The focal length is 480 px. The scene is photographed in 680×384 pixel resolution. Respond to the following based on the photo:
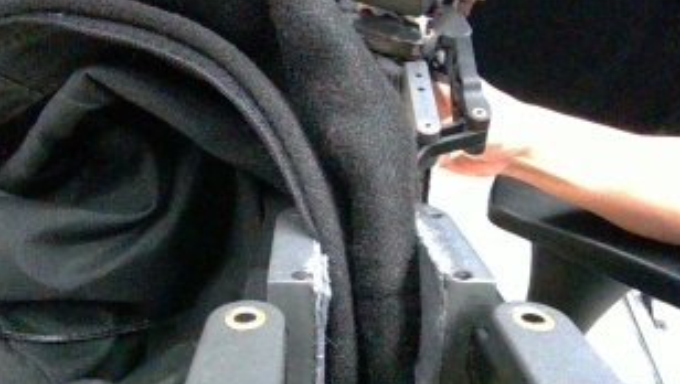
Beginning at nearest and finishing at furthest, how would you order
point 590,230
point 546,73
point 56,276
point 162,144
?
1. point 56,276
2. point 162,144
3. point 590,230
4. point 546,73

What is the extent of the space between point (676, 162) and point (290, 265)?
0.354m

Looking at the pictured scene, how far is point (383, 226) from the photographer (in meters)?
0.085

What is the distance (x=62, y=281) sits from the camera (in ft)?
0.406

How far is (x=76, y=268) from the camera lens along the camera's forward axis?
4.98 inches

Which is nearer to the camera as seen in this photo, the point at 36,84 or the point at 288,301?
the point at 288,301

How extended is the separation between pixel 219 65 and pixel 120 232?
7.1 centimetres

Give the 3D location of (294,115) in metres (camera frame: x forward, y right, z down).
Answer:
(0.089, -0.009, -0.014)

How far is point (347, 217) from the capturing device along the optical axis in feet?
0.287

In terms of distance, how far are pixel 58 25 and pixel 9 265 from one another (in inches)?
2.66

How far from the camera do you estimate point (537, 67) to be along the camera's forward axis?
61.20 inches

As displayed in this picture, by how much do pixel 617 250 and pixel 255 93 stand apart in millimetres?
359

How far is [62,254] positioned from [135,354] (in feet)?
0.135

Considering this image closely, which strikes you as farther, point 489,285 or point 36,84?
point 36,84

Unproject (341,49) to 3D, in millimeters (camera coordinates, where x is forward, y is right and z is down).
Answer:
(85, 0, -25)

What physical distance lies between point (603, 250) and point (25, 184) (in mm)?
372

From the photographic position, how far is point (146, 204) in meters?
0.142

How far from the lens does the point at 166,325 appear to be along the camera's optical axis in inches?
6.12

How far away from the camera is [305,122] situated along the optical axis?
8.9 centimetres

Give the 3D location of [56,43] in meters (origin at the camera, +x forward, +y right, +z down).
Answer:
(0.101, -0.061, -0.032)

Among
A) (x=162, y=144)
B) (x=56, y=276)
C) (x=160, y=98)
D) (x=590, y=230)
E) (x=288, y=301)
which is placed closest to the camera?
(x=288, y=301)

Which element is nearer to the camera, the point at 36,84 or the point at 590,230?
the point at 36,84

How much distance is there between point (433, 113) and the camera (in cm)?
20.8
